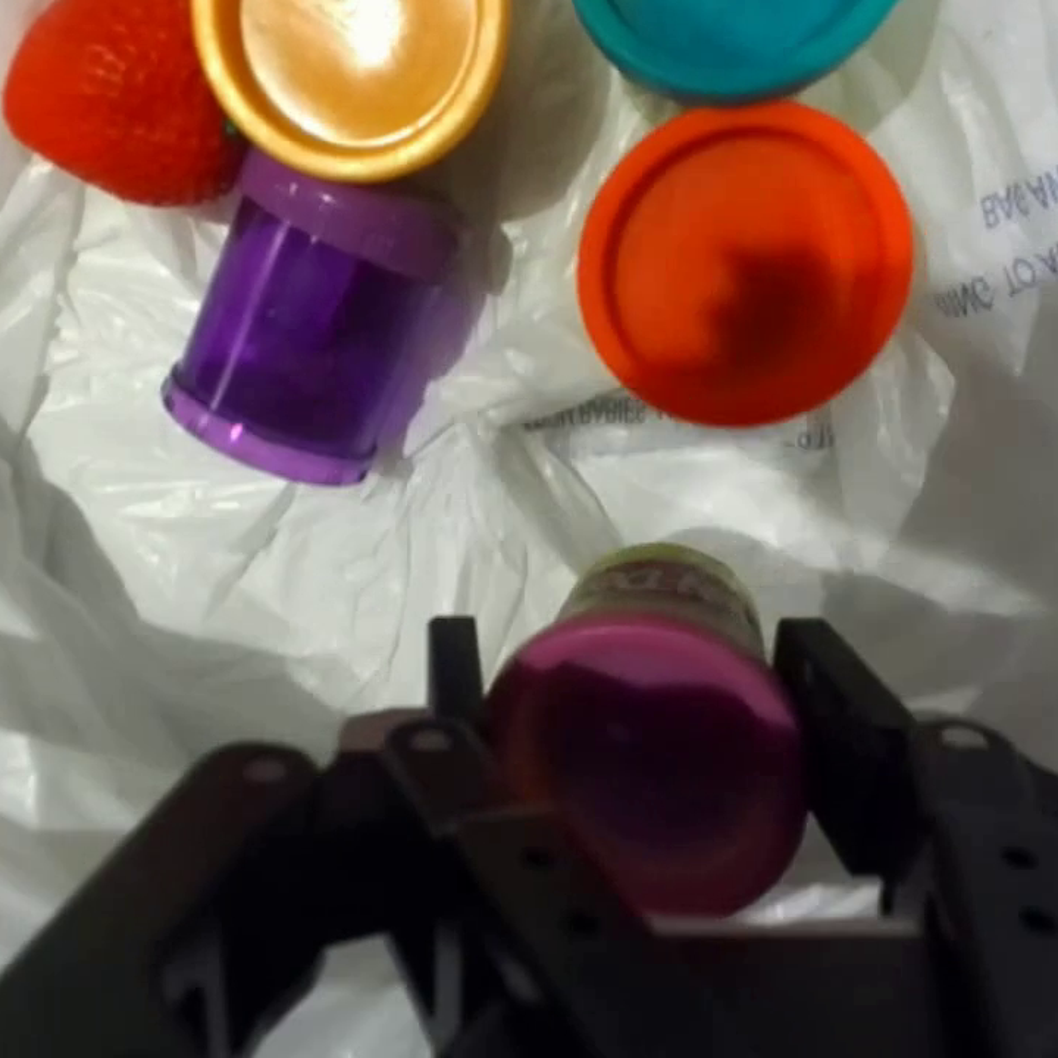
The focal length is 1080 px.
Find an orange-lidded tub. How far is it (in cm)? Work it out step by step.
Pixel: (356, 74)
Edges: (213, 91), (492, 91)
Span in the image = 492 - 213 = 279 px
Physical span ≈ 4.6 cm
Distance = focal length × physical span / span in the image = 1080 × 4.6 / 279 = 17.8 cm
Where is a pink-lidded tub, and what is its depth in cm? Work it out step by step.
Pixel: (651, 766)
Edges: (556, 622), (799, 849)
Span in the image = √((799 - 556)² + (849 - 622)²) = 333 px
Physical span ≈ 4.5 cm
Distance = focal length × physical span / span in the image = 1080 × 4.5 / 333 = 14.6 cm
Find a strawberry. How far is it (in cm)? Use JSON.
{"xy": [115, 106], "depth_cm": 19.4}
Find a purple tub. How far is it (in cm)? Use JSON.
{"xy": [313, 338], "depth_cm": 20.5}
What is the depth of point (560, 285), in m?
0.226
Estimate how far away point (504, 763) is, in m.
0.154
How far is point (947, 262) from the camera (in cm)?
19.2
